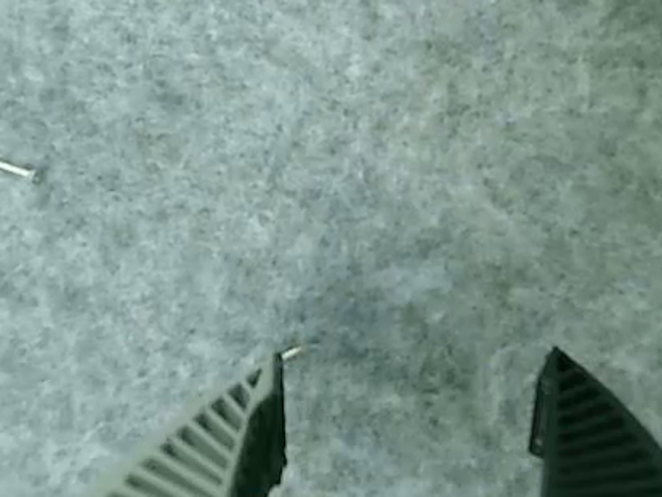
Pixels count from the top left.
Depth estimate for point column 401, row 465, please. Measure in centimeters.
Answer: About 12.5 centimeters.
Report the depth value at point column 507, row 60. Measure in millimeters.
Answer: About 120 millimeters.
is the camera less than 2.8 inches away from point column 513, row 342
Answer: No.
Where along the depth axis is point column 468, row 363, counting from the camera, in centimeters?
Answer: About 12.4 centimeters.
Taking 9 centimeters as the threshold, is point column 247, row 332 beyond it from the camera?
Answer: Yes.
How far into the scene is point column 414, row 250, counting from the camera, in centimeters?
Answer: About 12.3 centimeters.
